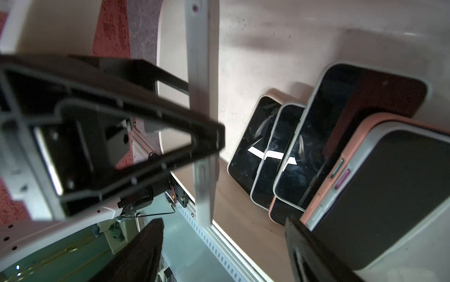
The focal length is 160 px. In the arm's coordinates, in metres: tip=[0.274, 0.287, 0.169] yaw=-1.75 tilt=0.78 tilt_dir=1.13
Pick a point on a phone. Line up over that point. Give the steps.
Phone: at (289, 113)
Going straight down, the gripper lands at: (298, 163)
Error right in the picture: about -0.017 m
Error up in the picture: about 0.052 m
Picture right, in the arm's axes = (cos(yaw), sin(yaw)) = (cos(-1.75), sin(-1.75)) = (-0.178, -0.984)
Picture up, in the arm's axes = (-sin(yaw), cos(yaw)) = (0.984, -0.178)
Move = error right * picture right + error up * picture up = -0.017 * (-0.178, -0.984) + 0.052 * (0.984, -0.178) = (0.054, 0.007) m
Goal = tip + move = (0.274, 0.287) + (0.054, 0.007) = (0.328, 0.294) m
Distance to move = sqrt(0.054^2 + 0.007^2) = 0.054 m
Lined up before moving (within 0.02 m)? 0.054 >= 0.02, so no
